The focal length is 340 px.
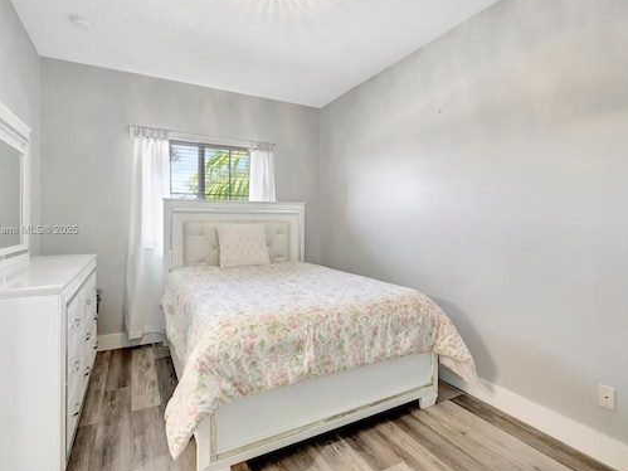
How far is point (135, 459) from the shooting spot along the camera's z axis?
171 cm

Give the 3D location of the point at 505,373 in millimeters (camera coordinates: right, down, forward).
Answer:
(1189, 853, 2115)

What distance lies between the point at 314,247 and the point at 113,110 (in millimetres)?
2438

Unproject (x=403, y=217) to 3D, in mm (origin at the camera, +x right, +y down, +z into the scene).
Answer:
(761, -156, 2885)

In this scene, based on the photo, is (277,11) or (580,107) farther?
(277,11)

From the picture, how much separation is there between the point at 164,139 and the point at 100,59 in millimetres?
776

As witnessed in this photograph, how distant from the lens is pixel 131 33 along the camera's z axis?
248 centimetres

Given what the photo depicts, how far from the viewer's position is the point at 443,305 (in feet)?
8.23

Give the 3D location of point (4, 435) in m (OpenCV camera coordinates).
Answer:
(-1.17, 0.75, 1.33)

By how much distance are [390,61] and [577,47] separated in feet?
4.83

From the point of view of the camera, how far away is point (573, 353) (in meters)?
1.78

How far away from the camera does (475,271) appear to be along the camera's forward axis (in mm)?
2278

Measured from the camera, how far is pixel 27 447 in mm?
1368

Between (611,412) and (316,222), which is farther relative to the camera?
(316,222)

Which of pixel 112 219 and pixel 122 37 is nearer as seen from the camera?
pixel 122 37

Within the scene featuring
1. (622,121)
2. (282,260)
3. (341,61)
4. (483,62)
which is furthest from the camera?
(282,260)

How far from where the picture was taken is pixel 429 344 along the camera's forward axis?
203cm

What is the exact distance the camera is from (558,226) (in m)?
1.83

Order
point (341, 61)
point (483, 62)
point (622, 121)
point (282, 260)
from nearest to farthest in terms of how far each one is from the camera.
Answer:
point (622, 121) → point (483, 62) → point (341, 61) → point (282, 260)

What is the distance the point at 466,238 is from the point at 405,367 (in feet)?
3.13

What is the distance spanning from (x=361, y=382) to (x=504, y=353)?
950mm

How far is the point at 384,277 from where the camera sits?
10.2ft

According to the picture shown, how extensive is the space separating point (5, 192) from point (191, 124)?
1.80 m
